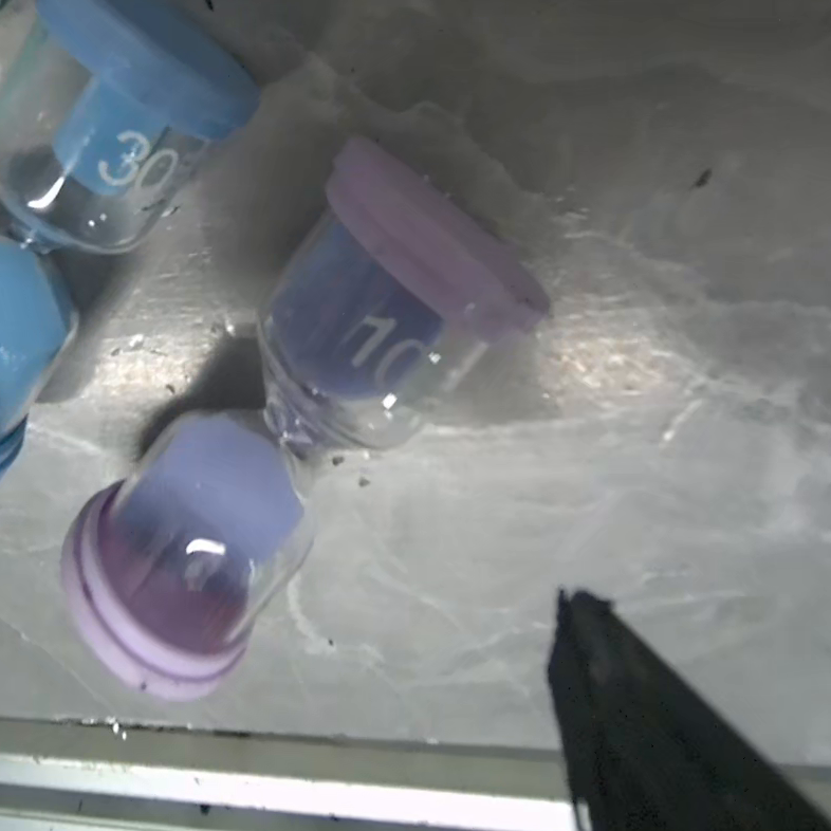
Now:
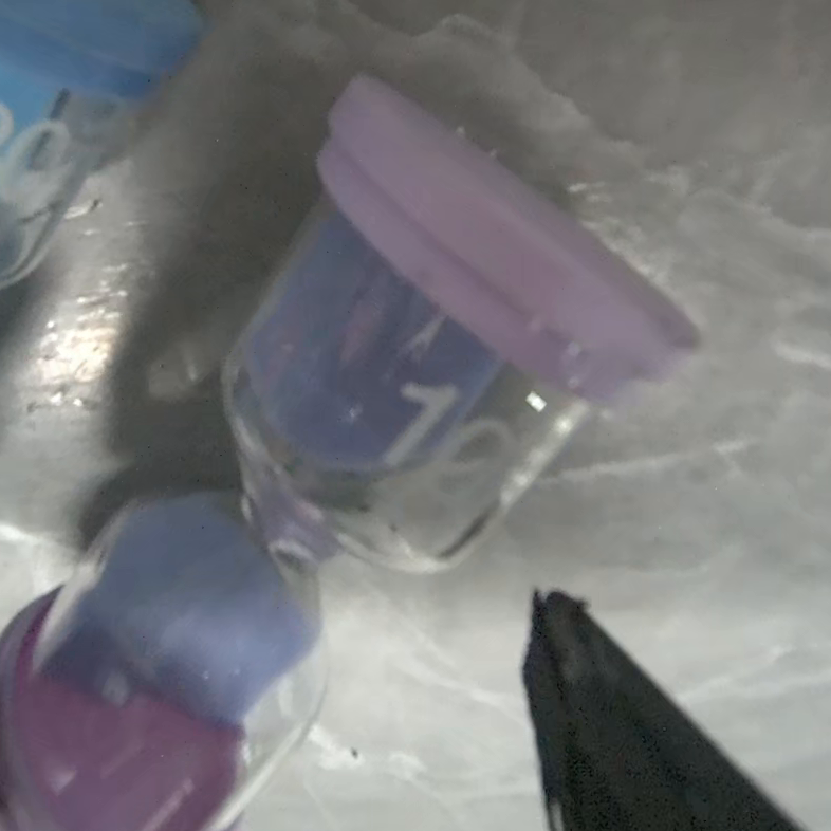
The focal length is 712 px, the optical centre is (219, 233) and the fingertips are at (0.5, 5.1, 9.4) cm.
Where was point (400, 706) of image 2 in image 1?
[367, 605]
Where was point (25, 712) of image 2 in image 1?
[105, 546]
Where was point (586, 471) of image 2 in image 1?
[506, 427]
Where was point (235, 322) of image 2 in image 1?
[262, 295]
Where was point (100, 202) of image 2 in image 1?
[179, 208]
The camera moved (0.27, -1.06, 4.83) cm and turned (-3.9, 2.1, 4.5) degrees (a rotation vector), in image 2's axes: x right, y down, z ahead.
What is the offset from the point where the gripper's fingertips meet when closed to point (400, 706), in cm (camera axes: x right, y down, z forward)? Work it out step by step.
Same point in image 1: (367, 605)
Lens distortion: small
Without the rotation = (367, 605) rotated by (3.9, -2.1, -4.5) degrees = (361, 532)
Shift in y = 532 - 706 = -174 px
Pixels from centre = 532 - 233 = 299 px
Depth = (focal length · move down - pixels from centre · move ahead) / shift = (712 · (-1.06) - 299 · 4.83) / (-174) = (-754.72 - 1444.17) / (-174) = -2198.89 / (-174) = 12.6 cm
Right of the camera ≈ 3.2 cm
Down from the camera ≈ 7.8 cm
Offset = (right, down, depth) - fingertips = (3.2, 7.8, 12.6) - (0.5, 5.1, 9.4) = (2.7, 2.7, 3.2) cm
Between the fingers? no
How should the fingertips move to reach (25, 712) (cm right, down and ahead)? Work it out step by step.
Same point in image 1: (105, 546)
Lens distortion: small
Without the rotation = (105, 546) rotated by (3.9, -2.1, -4.5) degrees = (104, 500)
Shift in y = 500 - 712 = -212 px
Pixels from centre = 500 - 233 = 267 px
Depth = (focal length · move down - pixels from centre · move ahead) / shift = (712 · (-1.06) - 267 · 4.83) / (-212) = (-754.72 - 1289.61) / (-212) = -2044.33 / (-212) = 9.6 cm
Right of the camera ≈ -2.6 cm
Down from the camera ≈ 6.0 cm
Offset = (right, down, depth) - fingertips = (-2.6, 6.0, 9.6) - (0.5, 5.1, 9.4) = (-3.1, 0.9, 0.2) cm
Between the fingers? maybe
